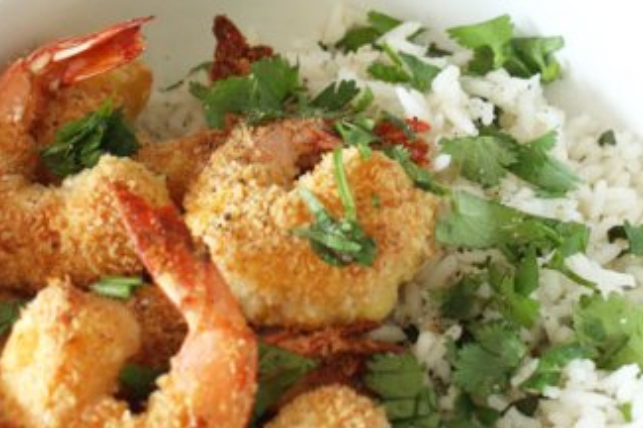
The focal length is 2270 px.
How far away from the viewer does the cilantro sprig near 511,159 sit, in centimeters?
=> 44.0cm
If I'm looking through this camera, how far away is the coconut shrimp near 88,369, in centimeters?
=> 38.6cm
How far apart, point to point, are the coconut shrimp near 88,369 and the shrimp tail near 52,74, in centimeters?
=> 7.7cm
